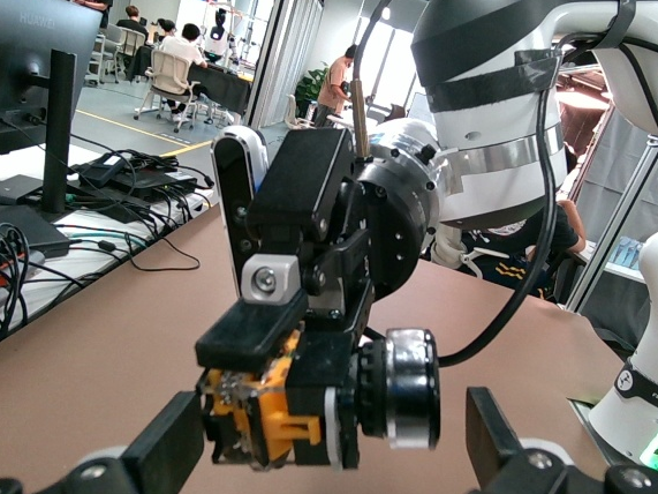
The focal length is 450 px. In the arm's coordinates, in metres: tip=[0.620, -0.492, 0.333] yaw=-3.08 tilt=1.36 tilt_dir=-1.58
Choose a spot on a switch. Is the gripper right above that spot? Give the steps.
Switch: pixel (270, 414)
Where the gripper would land: (337, 398)
Gap right in the picture ≈ -0.022 m
Gap up in the picture ≈ -0.012 m
Picture right, in the arm's axes = (cos(yaw), sin(yaw)) = (cos(-3.08), sin(-3.08)) = (-0.998, -0.062)
Picture up, in the arm's axes = (-sin(yaw), cos(yaw)) = (0.062, -0.998)
Move = gap right × picture right + gap up × picture up = -0.022 × (-0.998, -0.062) + (-0.012) × (0.062, -0.998) = (0.021, 0.013) m
Goal = tip + move = (0.620, -0.492) + (0.021, 0.013) = (0.641, -0.479) m
Length of the move = √(0.021² + 0.013²) = 0.025 m
Lined up (within 0.02 m)? 0.025 ≥ 0.02, so no
